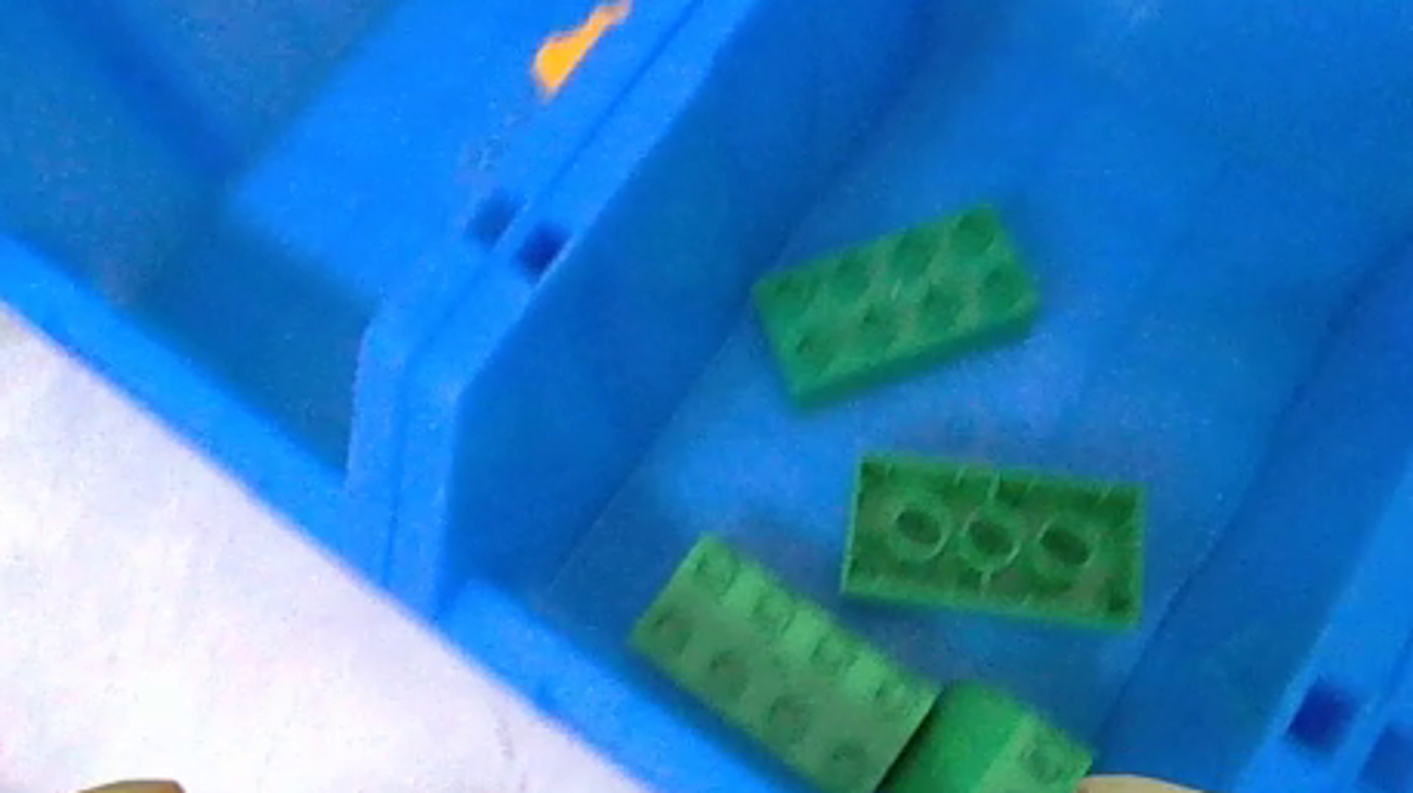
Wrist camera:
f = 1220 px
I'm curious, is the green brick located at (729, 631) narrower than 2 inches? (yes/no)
yes
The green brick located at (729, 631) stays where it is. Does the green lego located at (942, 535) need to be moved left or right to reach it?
left
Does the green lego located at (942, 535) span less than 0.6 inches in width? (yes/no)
no
